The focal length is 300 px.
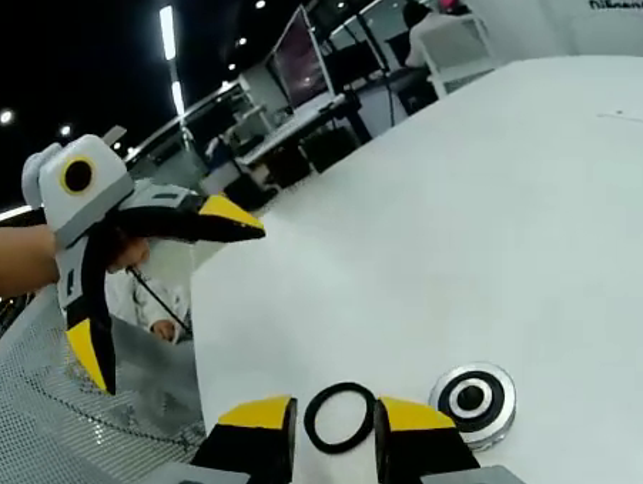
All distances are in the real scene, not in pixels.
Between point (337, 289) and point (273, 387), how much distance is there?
0.10 metres

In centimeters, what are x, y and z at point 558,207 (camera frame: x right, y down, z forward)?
(19.6, -3.0, 19.3)

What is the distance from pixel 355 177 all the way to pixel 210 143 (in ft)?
10.73

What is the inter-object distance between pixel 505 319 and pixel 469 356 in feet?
0.11

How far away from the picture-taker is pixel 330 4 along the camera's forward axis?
3103 mm

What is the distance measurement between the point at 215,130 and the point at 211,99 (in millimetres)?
1803

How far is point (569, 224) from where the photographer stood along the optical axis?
0.17 meters

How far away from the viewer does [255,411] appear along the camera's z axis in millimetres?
88

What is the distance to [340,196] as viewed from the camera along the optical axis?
0.45 m

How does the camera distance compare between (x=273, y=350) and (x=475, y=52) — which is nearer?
(x=273, y=350)

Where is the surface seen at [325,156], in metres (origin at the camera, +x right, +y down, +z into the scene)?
(0.032, -0.725, 2.489)

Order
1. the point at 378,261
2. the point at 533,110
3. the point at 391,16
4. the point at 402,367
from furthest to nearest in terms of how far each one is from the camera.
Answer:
the point at 391,16 > the point at 533,110 > the point at 378,261 > the point at 402,367

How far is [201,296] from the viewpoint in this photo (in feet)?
1.37

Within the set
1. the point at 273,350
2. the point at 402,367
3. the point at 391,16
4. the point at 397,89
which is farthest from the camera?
the point at 391,16

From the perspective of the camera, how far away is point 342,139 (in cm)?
219.3

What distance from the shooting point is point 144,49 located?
7.608 feet

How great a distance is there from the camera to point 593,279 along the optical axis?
13.0cm

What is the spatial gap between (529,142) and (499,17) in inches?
84.11

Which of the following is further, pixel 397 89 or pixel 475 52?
pixel 397 89

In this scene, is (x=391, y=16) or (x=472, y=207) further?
(x=391, y=16)

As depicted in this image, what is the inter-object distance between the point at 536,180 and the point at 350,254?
0.21 metres

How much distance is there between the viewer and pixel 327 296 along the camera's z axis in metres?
0.27

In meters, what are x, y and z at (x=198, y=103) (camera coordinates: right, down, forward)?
(-2.041, -2.280, 4.320)
